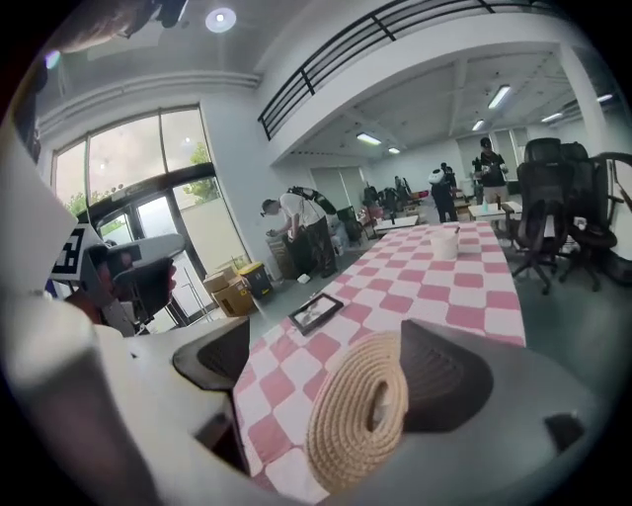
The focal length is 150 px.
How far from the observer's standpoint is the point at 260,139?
286.7 centimetres

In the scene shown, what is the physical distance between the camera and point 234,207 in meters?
2.574

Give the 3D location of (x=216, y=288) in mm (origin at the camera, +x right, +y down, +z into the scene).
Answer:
(-1552, 589, 1889)

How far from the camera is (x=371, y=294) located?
44.0 centimetres

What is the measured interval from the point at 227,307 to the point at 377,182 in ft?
22.482

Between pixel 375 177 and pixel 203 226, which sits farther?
pixel 375 177

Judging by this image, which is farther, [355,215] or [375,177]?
[375,177]

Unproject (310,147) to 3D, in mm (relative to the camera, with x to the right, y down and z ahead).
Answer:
(-295, -2625, 3444)

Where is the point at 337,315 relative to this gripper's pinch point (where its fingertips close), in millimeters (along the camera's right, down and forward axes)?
(51, 142, 299)

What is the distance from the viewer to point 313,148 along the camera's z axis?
3.597 m

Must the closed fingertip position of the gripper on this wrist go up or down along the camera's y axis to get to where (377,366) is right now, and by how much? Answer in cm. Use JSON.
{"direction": "down", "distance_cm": 9.8}

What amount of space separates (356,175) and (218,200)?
5.340 meters

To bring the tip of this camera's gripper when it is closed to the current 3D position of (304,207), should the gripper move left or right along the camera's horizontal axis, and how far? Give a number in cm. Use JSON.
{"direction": "left", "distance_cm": 24.2}

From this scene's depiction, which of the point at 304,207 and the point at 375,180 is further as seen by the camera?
the point at 375,180

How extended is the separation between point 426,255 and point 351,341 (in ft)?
1.467

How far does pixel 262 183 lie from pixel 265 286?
7.075 feet

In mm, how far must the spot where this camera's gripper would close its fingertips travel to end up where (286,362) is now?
295

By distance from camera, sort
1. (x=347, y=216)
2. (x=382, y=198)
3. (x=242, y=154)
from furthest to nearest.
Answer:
1. (x=382, y=198)
2. (x=347, y=216)
3. (x=242, y=154)

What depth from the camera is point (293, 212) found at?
2032mm

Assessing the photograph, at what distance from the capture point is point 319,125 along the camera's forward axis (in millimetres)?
2015

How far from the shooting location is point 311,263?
2.731m

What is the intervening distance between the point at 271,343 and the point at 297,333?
8.4 centimetres

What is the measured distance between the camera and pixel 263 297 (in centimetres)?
231.8

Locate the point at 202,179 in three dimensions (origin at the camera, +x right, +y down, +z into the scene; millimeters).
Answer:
(-2333, -1352, 2301)

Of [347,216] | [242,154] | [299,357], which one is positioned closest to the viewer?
[299,357]

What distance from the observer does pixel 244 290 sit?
6.759ft

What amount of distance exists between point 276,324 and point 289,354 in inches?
58.25
